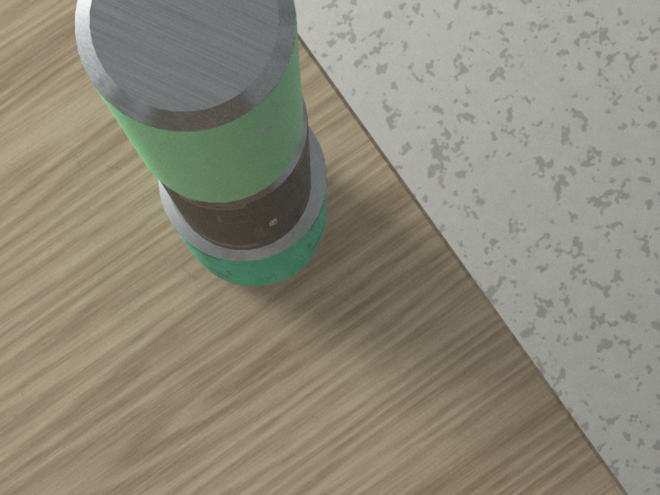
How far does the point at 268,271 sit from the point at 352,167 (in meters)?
0.091

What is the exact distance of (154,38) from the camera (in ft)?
1.360

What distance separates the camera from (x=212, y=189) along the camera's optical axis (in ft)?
1.680

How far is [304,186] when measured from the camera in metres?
0.622

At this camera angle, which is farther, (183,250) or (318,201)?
(183,250)

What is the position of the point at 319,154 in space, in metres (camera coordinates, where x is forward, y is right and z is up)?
(0.685, -0.004, 0.036)

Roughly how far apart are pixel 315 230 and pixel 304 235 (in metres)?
0.030

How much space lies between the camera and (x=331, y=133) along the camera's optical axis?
2.649 feet

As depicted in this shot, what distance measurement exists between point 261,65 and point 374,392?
1.304ft

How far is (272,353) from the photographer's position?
79.6cm

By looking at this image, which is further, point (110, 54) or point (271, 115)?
point (271, 115)

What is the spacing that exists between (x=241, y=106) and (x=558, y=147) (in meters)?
1.088

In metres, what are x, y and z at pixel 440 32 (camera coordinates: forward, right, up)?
(1.491, 0.094, 0.183)

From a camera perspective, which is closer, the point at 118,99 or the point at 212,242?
the point at 118,99

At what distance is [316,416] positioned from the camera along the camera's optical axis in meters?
0.793

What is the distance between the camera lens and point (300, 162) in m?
0.560

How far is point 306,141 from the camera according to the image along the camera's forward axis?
21.93 inches

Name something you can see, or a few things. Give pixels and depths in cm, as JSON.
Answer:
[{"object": "can", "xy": [200, 87], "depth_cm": 41.3}]
